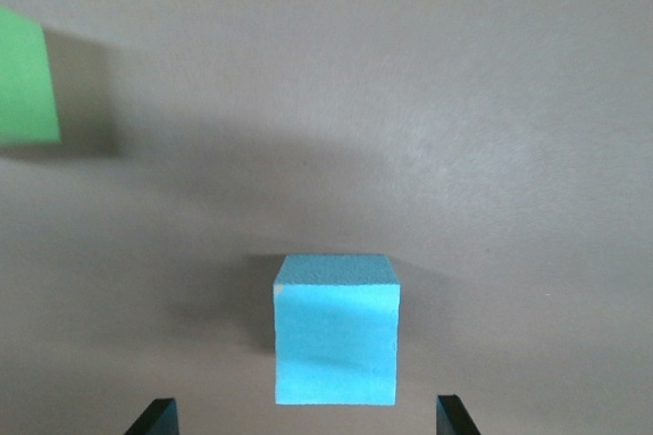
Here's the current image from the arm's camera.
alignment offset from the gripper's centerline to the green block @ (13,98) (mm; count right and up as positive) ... -146, 123
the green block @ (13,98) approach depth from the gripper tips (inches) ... 2.5
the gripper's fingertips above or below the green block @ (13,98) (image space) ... below
